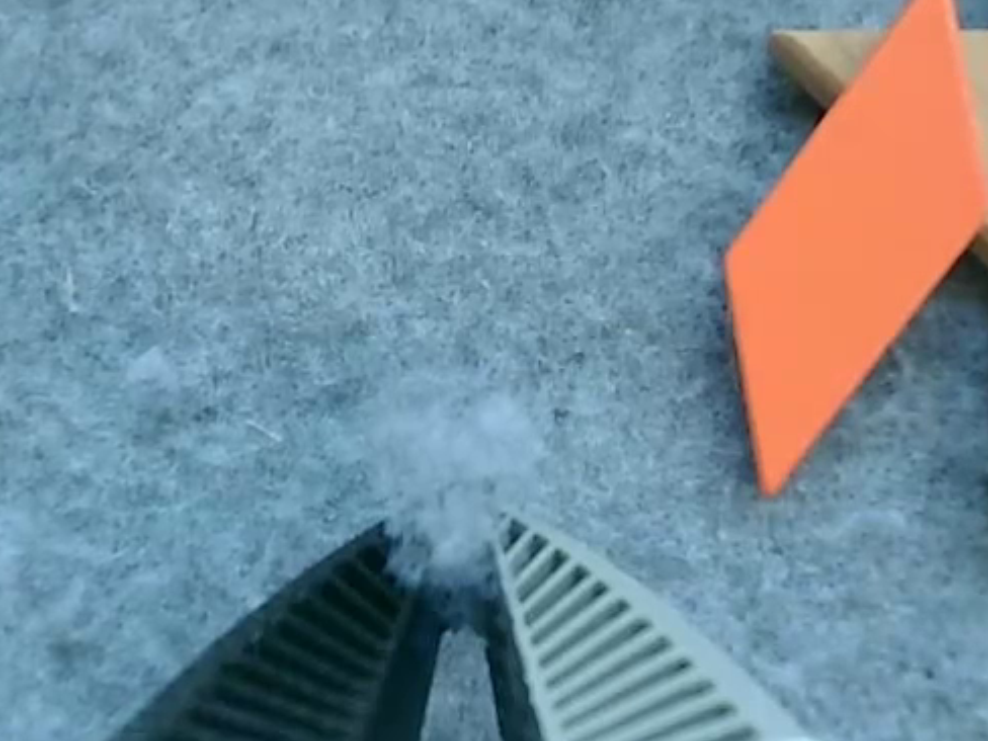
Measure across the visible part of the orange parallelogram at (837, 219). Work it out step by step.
Physical span ≈ 2.3 cm
Edges: (782, 179), (935, 289)
Span in the image = √((935 - 782)² + (289 - 179)²) = 188 px
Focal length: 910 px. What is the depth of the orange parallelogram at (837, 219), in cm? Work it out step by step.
Distance from the camera = focal length · physical span / span in the image = 910 · 2.3 / 188 = 11.1 cm
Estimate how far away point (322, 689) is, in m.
0.09
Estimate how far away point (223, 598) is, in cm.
13.0
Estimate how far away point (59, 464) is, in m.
0.14
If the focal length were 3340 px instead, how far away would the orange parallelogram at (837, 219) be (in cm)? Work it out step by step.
Distance from the camera = focal length · physical span / span in the image = 3340 · 2.3 / 188 = 40.9 cm
